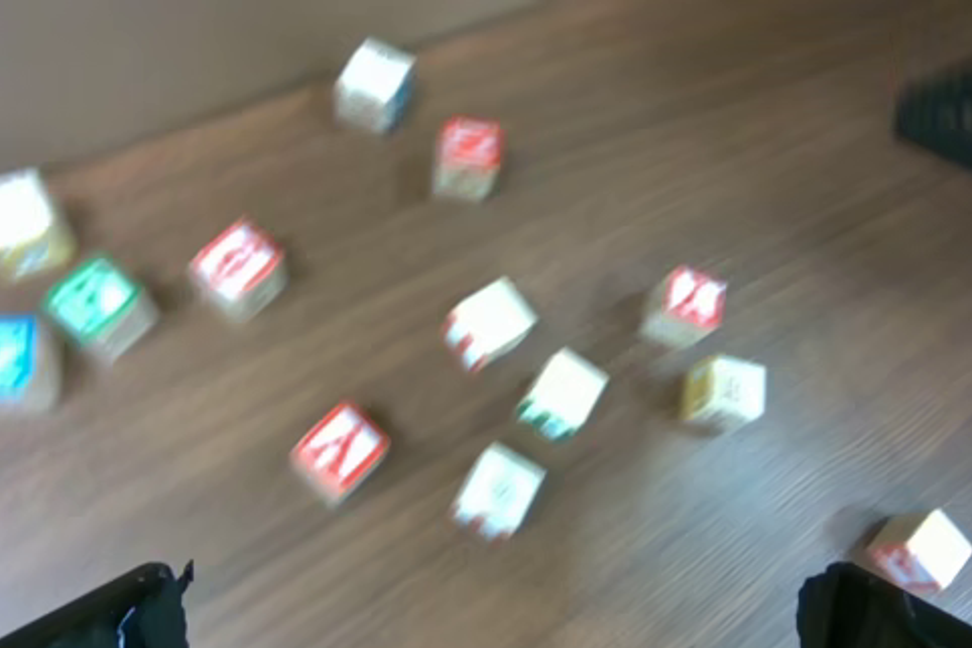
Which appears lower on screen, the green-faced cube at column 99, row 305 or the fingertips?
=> The fingertips are lower in the image.
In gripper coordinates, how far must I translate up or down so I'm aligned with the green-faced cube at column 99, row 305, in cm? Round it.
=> The TCP, moving up or down in the gripper's own frame to center on the green-faced cube at column 99, row 305, needs to go 3cm down.
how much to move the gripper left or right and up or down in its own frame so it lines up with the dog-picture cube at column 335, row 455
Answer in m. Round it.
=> The alignment correction needed for the dog-picture cube at column 335, row 455 in the gripper's frame is 0.07m to the left and 0.09m down.
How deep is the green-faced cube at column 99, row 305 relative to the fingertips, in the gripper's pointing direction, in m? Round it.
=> Still 0.20m.
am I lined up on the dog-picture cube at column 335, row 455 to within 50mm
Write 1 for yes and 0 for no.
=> 0
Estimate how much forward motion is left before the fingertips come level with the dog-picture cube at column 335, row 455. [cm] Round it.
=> I'd say 17cm.
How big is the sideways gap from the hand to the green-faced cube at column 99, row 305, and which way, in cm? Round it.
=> 18cm to the left to line up with the green-faced cube at column 99, row 305.
